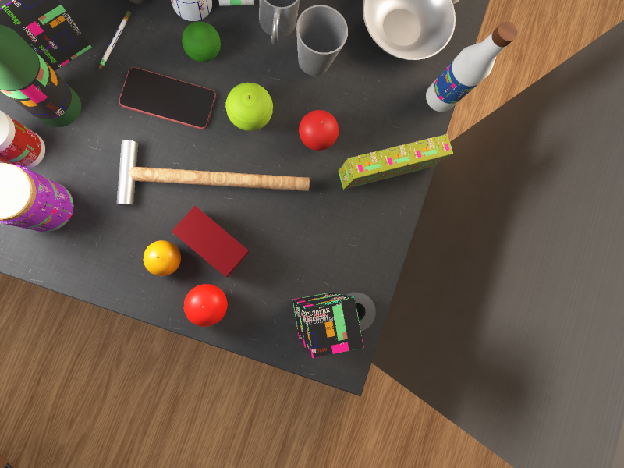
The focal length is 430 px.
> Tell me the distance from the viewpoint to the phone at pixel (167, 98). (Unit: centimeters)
77.3
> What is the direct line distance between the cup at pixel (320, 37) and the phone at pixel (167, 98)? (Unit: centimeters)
30.2
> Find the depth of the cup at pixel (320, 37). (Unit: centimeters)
80.0
